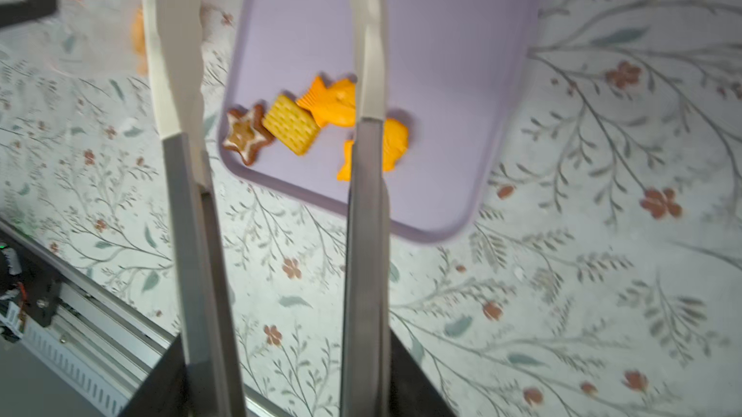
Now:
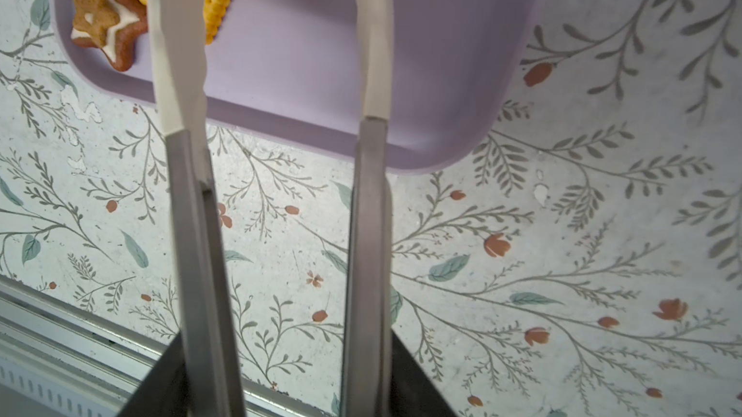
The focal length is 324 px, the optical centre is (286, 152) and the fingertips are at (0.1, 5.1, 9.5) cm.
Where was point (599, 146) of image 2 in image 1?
[553, 242]
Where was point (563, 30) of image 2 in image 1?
[517, 167]
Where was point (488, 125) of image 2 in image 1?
[474, 215]
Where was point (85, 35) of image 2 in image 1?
[233, 144]
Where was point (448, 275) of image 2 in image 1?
[458, 333]
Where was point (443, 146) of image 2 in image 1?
[446, 229]
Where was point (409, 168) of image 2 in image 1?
[424, 242]
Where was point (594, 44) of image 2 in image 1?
[537, 177]
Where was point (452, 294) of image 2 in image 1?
[462, 350]
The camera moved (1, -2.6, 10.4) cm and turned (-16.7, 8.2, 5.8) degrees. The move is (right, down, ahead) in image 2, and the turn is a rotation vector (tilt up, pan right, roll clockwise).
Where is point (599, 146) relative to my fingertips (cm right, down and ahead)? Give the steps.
In image 1: (553, 242)
Lens distortion: small
Without the rotation = (553, 242) rotated by (16.7, -8.2, -5.8) degrees = (480, 120)
Parallax in x = 480 - 599 = -119 px
Pixels from centre = 480 - 286 = 194 px
Depth = (focal length · move right - pixels from centre · move ahead) / parallax = (324 · 1 - 194 · 10.4) / (-119) = (324 - 2017.6) / (-119) = -1693.6 / (-119) = 14.2 cm
Right of the camera = (x - centre x) · depth / focal length = (599 - 286) · 14.2 / 324 = 13.7 cm
Down from the camera = (y - centre y) · depth / focal length = (146 - 152) · 14.2 / 324 = -0.3 cm
From the fingertips = (right, down, depth) - fingertips = (13.7, -0.3, 14.2) - (0.1, 5.1, 9.5) = (13.6, -5.4, 4.7) cm
Between the fingers? no
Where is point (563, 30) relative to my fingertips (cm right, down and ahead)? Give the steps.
In image 1: (517, 167)
Lens distortion: small
Without the rotation = (517, 167) rotated by (16.7, -8.2, -5.8) degrees = (456, 53)
Parallax in x = 456 - 563 = -107 px
Pixels from centre = 456 - 286 = 170 px
Depth = (focal length · move right - pixels from centre · move ahead) / parallax = (324 · 1 - 170 · 10.4) / (-107) = (324 - 1768) / (-107) = -1444 / (-107) = 13.5 cm
Right of the camera ≈ 11.6 cm
Down from the camera ≈ -4.8 cm
From the fingertips = (right, down, depth) - fingertips = (11.6, -4.8, 13.5) - (0.1, 5.1, 9.5) = (11.5, -9.9, 4.0) cm
Between the fingers? no
